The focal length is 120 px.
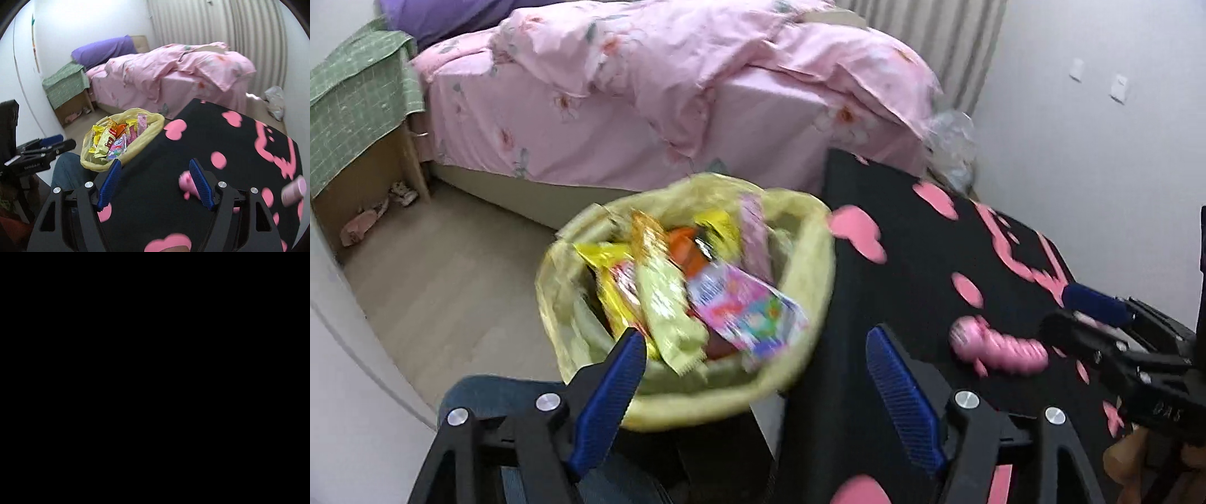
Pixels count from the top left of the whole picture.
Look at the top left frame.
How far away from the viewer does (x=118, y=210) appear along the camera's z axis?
0.18 meters

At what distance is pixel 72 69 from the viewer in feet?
3.77

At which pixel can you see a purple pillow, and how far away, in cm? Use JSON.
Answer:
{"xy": [105, 50], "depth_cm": 152.4}

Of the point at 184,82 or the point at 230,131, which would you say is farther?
the point at 184,82

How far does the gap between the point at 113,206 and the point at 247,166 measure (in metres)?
0.31

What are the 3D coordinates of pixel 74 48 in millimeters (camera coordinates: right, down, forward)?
(-1302, -1316, 1252)

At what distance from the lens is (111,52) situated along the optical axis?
1.61 meters

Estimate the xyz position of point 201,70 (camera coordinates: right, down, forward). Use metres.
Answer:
(0.189, -0.243, 0.419)

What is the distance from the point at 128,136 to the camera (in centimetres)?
36.7

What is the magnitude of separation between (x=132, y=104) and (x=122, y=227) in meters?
0.87

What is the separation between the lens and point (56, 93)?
1.11 meters

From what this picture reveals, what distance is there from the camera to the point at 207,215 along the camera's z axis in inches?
6.28

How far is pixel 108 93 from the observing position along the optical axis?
1160 mm

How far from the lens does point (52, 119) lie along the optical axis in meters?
0.94

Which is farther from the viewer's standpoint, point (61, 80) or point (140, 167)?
point (61, 80)

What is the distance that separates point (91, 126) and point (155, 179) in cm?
142.4

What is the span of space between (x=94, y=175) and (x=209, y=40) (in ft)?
7.99

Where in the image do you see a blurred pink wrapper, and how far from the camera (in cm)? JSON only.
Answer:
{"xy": [184, 184], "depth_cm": 19.1}

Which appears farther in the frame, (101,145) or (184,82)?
(184,82)
